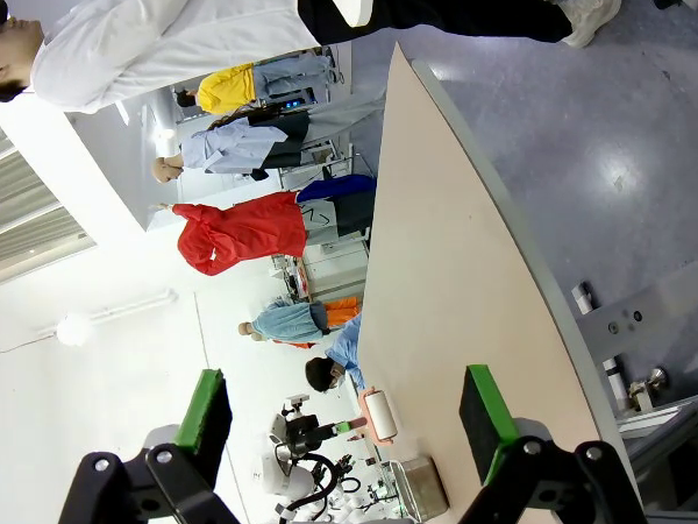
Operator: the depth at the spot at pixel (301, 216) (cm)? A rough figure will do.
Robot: Roughly 259 cm.
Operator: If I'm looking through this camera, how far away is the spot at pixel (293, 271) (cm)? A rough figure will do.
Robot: Close to 488 cm.
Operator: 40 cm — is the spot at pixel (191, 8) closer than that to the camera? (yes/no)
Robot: No
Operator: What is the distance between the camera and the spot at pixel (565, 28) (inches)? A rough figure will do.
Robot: It's 36 in away.
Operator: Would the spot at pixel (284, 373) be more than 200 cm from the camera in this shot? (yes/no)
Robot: Yes
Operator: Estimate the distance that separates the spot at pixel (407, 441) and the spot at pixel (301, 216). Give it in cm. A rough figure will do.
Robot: About 191 cm apart.
